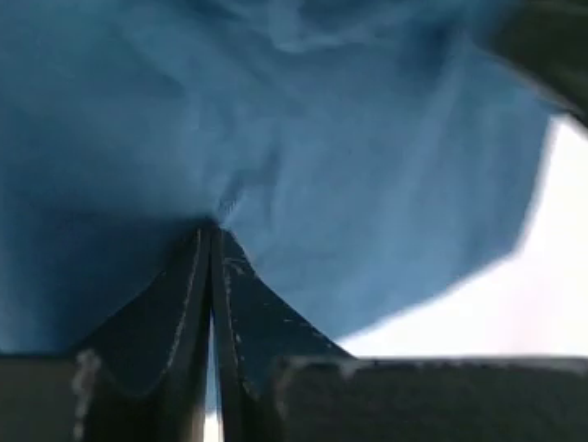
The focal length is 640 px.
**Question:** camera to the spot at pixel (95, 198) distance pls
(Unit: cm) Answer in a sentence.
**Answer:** The spot at pixel (95, 198) is at a depth of 12.0 centimeters.

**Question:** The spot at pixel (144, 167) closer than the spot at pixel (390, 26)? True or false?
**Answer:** true

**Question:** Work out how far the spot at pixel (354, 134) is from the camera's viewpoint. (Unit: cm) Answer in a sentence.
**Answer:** The z-distance from the camera to the spot at pixel (354, 134) is 17.7 centimeters.

